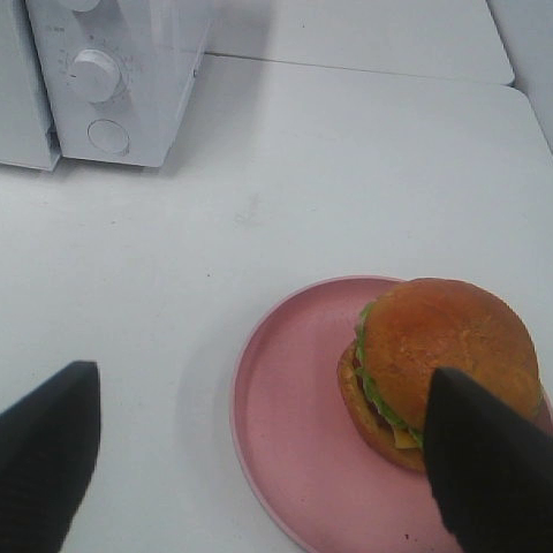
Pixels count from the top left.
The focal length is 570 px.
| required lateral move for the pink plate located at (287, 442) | Right |
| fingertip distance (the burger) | 21.4 cm |
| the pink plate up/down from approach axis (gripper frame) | 16.8 cm down |
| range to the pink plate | 36.4 cm |
